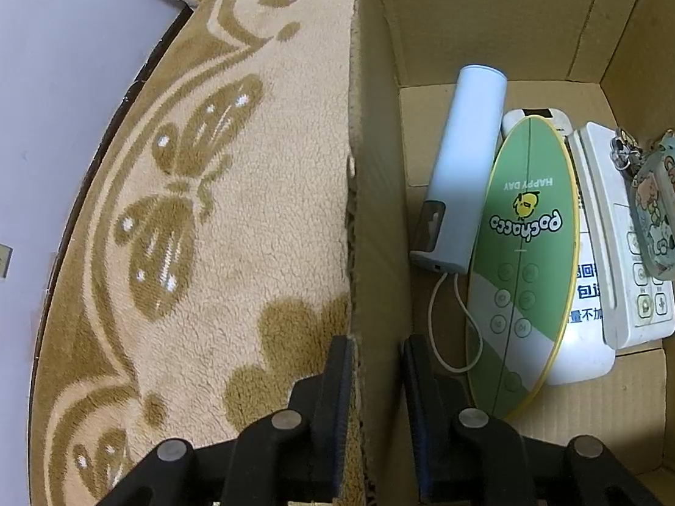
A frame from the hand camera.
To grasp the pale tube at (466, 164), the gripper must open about 3 cm.
